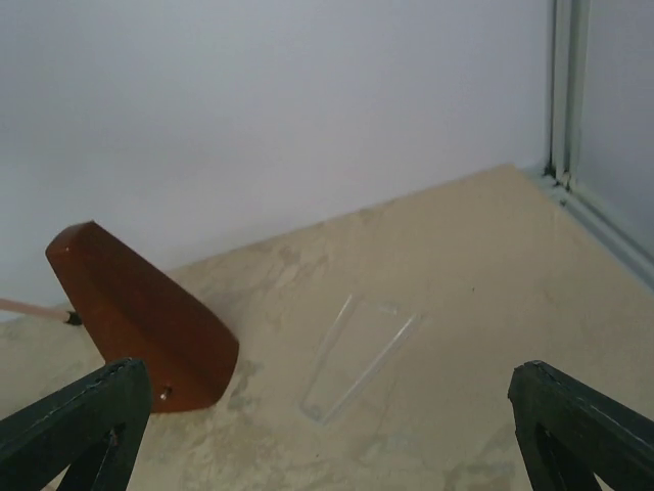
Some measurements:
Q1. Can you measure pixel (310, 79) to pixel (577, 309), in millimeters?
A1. 369

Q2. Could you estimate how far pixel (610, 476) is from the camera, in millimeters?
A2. 62

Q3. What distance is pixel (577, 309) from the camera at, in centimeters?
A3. 35.1

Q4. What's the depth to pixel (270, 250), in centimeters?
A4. 57.3

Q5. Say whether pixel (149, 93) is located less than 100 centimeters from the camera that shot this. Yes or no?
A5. yes

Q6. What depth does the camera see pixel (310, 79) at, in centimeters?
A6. 47.1

